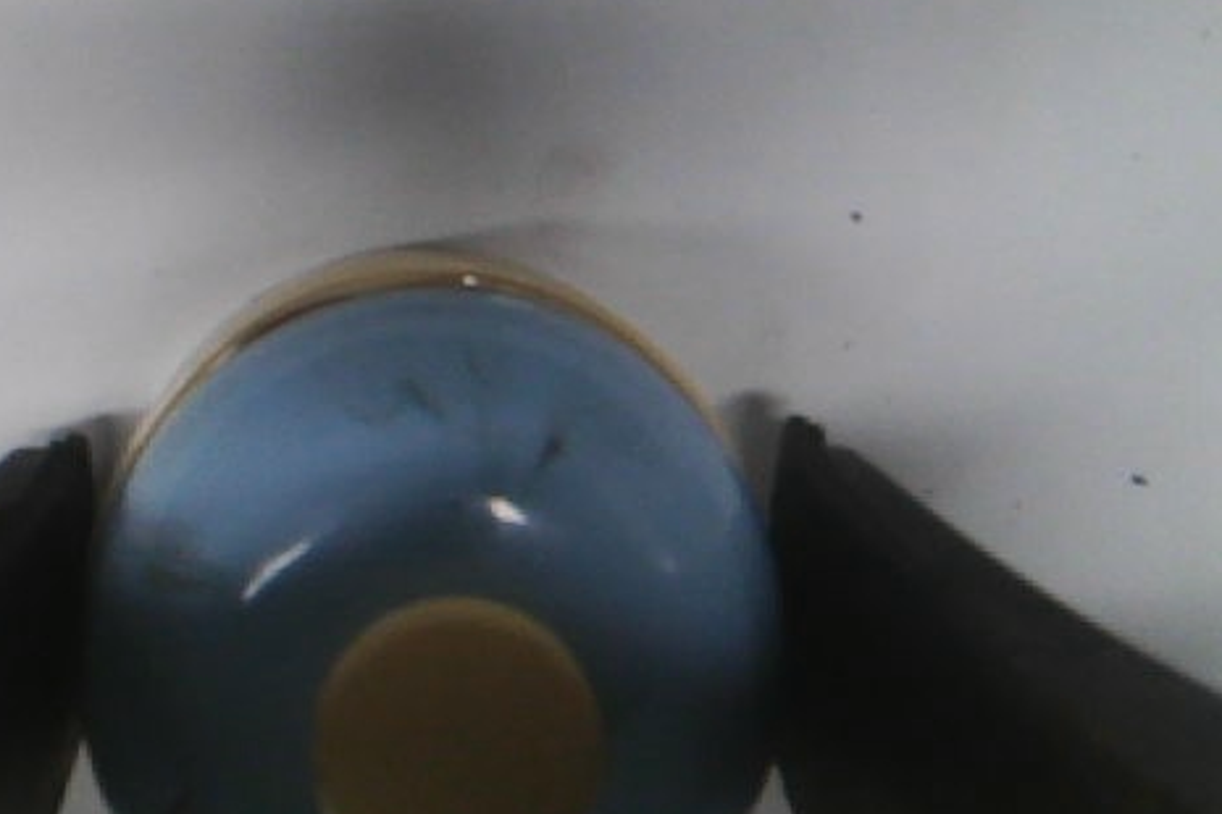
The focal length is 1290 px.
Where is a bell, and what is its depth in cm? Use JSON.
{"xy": [434, 628], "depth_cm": 8.6}
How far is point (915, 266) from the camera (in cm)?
13.2
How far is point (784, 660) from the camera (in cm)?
10.4
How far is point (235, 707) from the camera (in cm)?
8.9
